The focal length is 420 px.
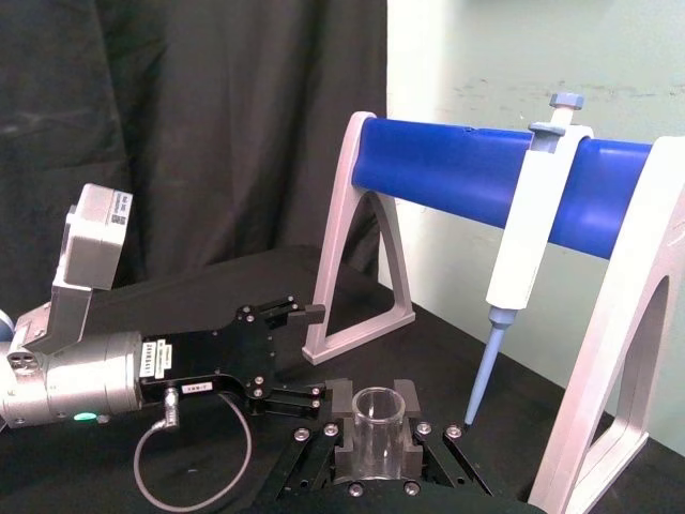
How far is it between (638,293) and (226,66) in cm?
66.4

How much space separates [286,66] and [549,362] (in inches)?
29.13

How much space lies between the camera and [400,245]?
20.67 inches

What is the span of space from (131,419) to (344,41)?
683mm

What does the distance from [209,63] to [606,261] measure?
28.31 inches

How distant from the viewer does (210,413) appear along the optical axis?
0.424 metres

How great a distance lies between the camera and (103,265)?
0.213 m

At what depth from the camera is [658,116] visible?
56.3 centimetres

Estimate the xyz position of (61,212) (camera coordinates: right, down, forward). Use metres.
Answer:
(-0.434, -0.070, 0.648)

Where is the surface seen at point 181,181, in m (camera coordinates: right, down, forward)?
(-0.279, -0.133, 0.732)

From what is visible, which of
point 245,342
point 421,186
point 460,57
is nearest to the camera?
point 245,342

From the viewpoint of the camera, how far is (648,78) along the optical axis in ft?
1.837

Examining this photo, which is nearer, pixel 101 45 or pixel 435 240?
pixel 101 45

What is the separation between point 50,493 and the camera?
1.140ft

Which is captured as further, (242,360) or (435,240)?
(435,240)

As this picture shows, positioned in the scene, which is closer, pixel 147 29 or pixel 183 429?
pixel 183 429

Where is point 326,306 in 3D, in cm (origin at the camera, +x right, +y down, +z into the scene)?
(-1.7, 5.6, 48.5)

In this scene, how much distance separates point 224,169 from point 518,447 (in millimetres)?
606

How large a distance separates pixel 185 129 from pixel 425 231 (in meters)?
0.578

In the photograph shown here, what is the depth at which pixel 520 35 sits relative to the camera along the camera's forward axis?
683 mm

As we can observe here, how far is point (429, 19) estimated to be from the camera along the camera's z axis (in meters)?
0.820

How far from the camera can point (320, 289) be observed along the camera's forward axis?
479mm

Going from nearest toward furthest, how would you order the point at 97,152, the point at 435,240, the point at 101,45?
the point at 101,45 < the point at 97,152 < the point at 435,240
